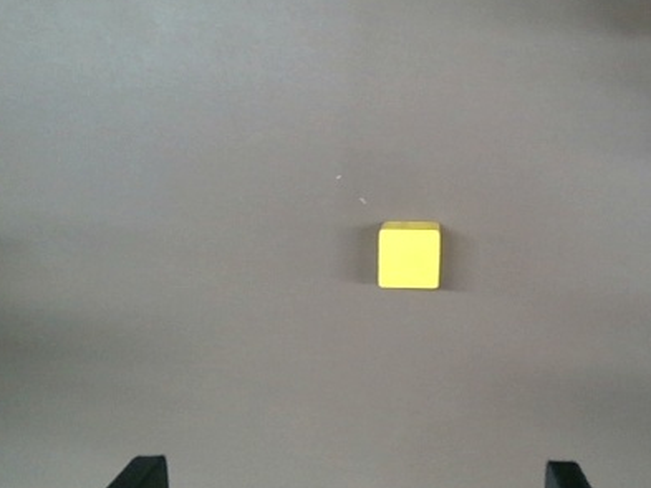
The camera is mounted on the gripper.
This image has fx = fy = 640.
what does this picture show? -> a yellow cube sits on a plain grey surface, with two dark gripper tips poking in at the bottom edge.
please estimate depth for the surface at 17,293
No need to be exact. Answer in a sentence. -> That's 648 millimeters.
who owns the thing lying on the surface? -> can't tell from the photo
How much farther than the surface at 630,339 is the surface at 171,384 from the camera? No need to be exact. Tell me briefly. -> 84 millimeters, approximately.
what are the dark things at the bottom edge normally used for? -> gripping and picking things up
